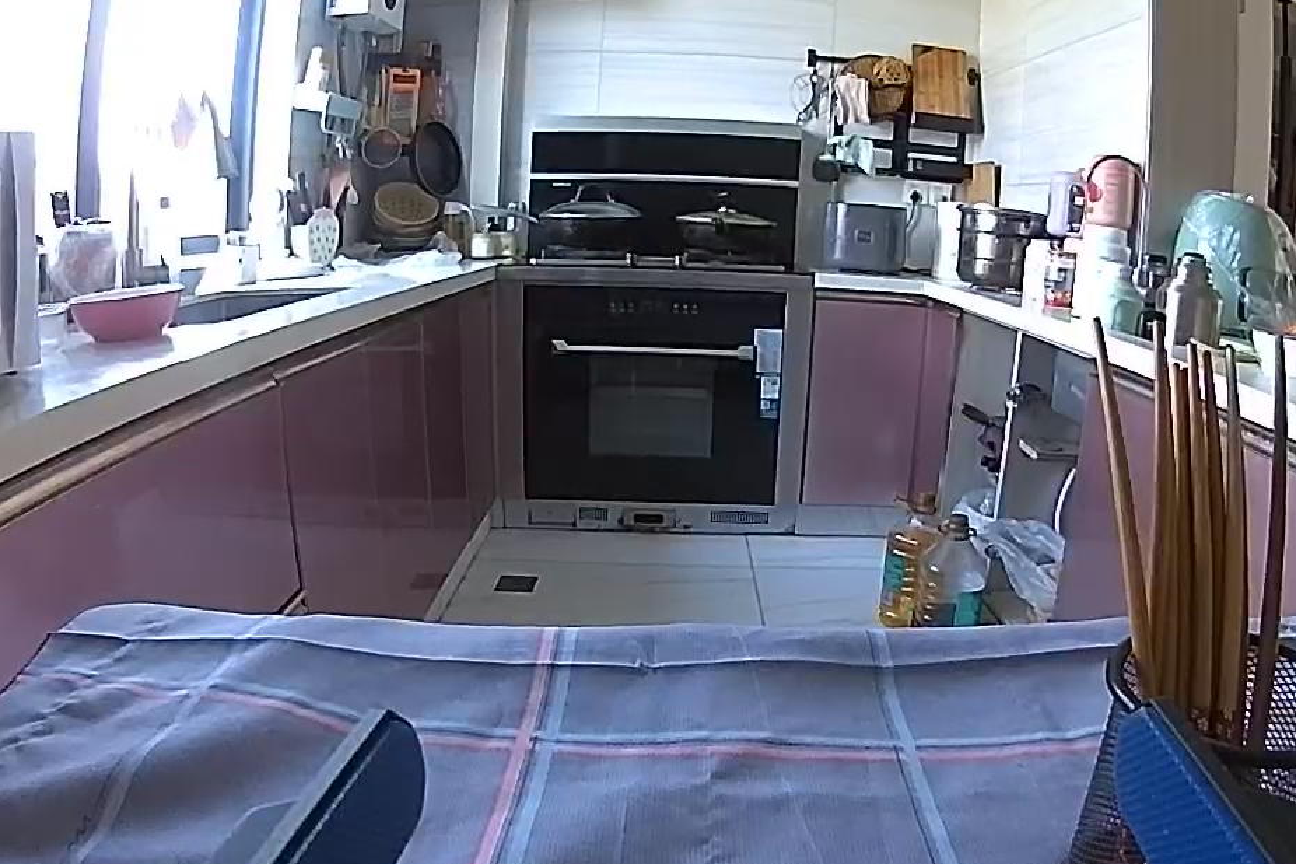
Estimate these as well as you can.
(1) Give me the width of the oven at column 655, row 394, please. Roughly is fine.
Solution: 88 cm.
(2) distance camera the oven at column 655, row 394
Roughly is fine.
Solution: 246 cm.
